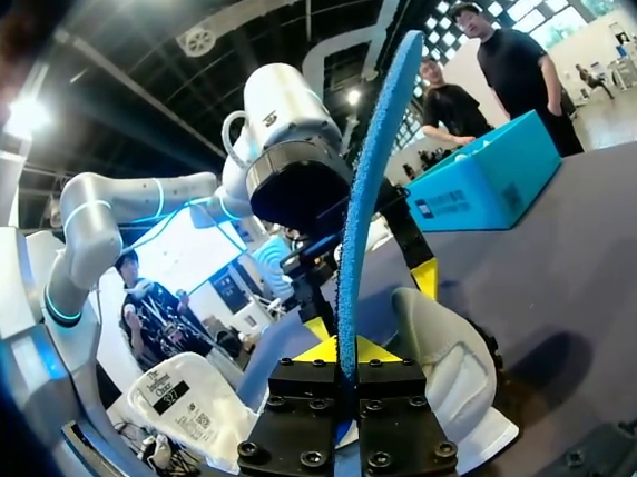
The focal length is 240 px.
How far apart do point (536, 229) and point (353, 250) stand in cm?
34.0

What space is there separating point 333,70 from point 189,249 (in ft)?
18.896

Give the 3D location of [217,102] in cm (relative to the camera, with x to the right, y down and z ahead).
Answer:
(-239.5, -309.6, 436.6)

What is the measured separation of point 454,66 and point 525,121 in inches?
210.95

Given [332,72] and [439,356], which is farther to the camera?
[332,72]

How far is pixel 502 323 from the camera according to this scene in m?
0.166

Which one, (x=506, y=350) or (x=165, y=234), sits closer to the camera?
(x=506, y=350)

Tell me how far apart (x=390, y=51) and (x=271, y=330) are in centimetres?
719.4

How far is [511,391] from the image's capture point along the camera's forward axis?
99mm

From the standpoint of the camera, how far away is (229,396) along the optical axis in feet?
0.442

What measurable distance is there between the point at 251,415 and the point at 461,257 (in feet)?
1.247

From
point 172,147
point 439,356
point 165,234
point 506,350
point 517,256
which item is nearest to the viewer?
point 439,356

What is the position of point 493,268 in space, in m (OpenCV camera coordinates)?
(0.236, 0.039, 0.252)

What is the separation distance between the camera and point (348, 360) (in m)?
0.082

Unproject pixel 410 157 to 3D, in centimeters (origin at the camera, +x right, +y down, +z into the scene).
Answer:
(271.8, -251.6, 643.1)

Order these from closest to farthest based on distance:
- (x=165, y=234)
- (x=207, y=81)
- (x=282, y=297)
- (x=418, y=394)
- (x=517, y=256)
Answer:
(x=418, y=394)
(x=517, y=256)
(x=165, y=234)
(x=282, y=297)
(x=207, y=81)

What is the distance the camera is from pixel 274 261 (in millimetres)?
3178

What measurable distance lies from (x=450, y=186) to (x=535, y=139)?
0.235m

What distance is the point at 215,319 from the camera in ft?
11.304

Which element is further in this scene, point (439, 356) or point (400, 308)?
point (400, 308)

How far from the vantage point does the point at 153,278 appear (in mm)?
1607

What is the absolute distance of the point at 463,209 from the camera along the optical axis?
39.1cm

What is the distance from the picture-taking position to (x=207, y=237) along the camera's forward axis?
5.830 ft
